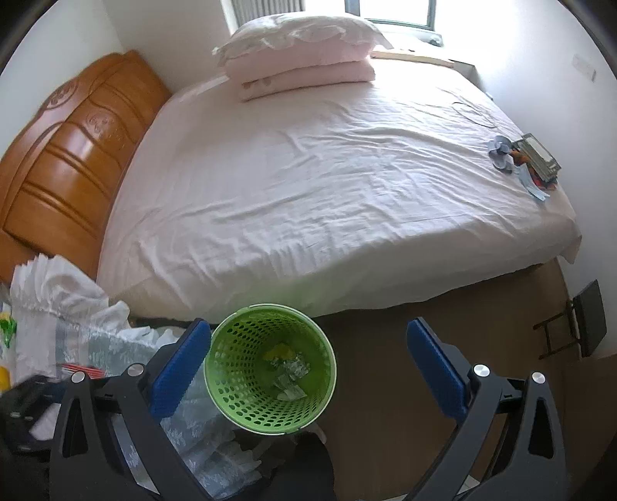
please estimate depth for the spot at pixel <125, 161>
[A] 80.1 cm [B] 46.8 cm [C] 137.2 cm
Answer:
[A]
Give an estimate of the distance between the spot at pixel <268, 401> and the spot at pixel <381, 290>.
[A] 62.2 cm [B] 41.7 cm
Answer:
[B]
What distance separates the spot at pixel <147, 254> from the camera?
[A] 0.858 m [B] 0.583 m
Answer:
[B]
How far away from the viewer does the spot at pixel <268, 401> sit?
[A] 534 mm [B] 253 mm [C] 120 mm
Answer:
[A]
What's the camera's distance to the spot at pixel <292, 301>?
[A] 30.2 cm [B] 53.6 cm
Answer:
[B]
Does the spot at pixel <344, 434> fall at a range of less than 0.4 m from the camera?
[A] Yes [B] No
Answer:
[B]
